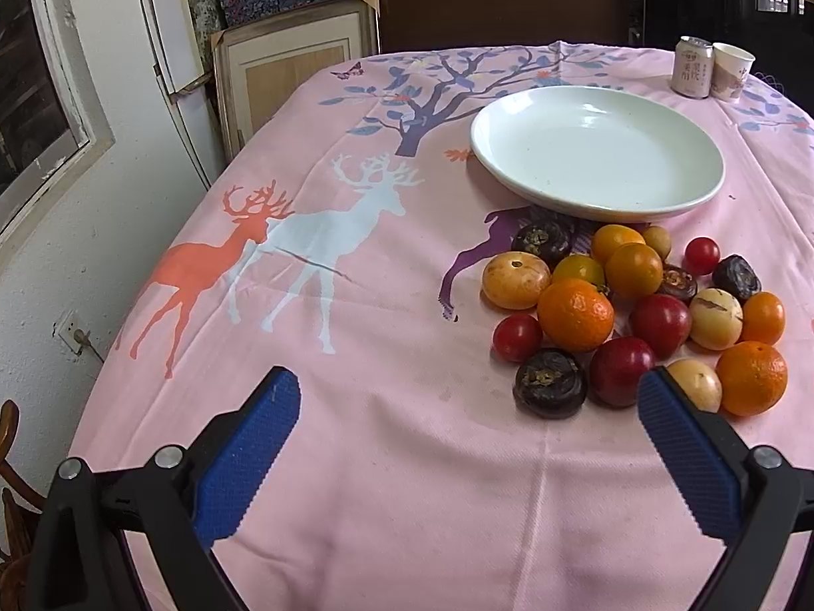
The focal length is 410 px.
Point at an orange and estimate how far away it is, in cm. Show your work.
Position in the image: (574, 315)
Edge pixels: (547, 287), (602, 343)
Size in the image = sqrt((602 - 547)^2 + (343 - 287)^2) = 78 px
Actual size ≈ 4.4 cm
Distance from the camera = focal length * actual size / size in the image = 410 * 4.4 / 78 = 23.1 cm
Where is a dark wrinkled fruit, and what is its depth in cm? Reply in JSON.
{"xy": [548, 384], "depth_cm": 20.9}
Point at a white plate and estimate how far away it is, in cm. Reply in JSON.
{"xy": [586, 152], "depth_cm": 40.1}
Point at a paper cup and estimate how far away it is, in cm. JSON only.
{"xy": [733, 62], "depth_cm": 47.2}
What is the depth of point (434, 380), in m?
0.23
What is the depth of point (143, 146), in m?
0.98
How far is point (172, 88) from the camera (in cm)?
106.7
